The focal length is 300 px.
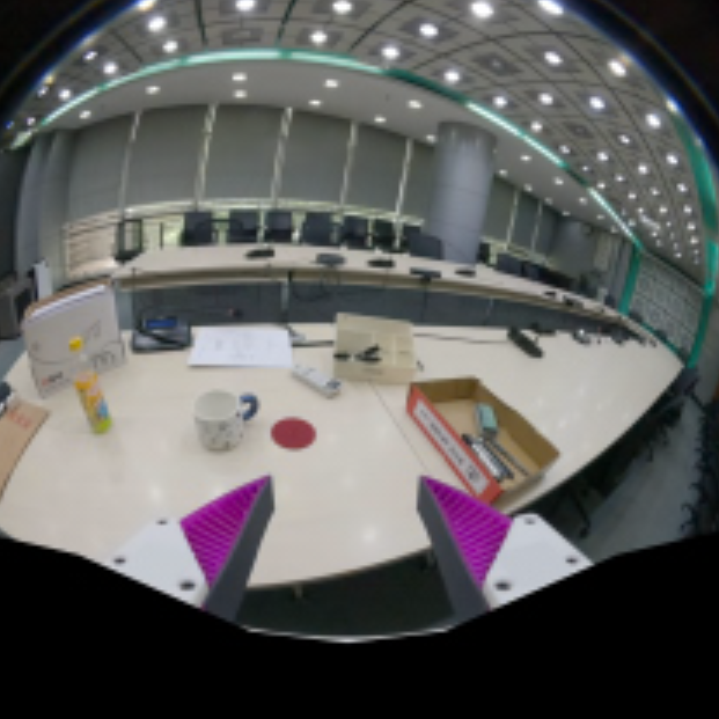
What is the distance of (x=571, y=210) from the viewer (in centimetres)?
665.1

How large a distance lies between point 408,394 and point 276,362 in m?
0.362

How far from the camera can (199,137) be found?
133.77 inches

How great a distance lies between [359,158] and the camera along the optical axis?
197.66 inches

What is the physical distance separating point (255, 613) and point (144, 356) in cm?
105.2

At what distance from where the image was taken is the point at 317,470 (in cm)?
51.9

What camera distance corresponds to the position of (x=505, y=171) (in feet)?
18.880

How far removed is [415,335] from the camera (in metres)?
1.149

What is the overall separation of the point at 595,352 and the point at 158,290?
290.5 centimetres

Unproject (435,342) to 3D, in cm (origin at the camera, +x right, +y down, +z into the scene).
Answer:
(28.7, -6.6, 111.7)

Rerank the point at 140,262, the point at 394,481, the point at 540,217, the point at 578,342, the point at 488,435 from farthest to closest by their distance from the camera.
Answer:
the point at 540,217 > the point at 140,262 > the point at 578,342 > the point at 488,435 > the point at 394,481

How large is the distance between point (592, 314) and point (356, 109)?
16.003ft

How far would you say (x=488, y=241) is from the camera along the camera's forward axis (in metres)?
7.519

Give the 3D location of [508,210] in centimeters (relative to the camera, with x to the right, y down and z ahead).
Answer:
(436.9, -435.0, 725.4)

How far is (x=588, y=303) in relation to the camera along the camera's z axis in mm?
3640

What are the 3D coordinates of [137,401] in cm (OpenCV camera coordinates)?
(-51.9, 9.5, 56.5)

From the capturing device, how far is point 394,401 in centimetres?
74.8

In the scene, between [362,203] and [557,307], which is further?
[362,203]

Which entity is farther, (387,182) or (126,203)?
(387,182)

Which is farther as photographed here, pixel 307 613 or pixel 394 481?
pixel 307 613

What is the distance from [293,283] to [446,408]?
1.555 m

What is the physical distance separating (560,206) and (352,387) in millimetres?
10116

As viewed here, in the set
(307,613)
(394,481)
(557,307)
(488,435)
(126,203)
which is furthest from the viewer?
(126,203)
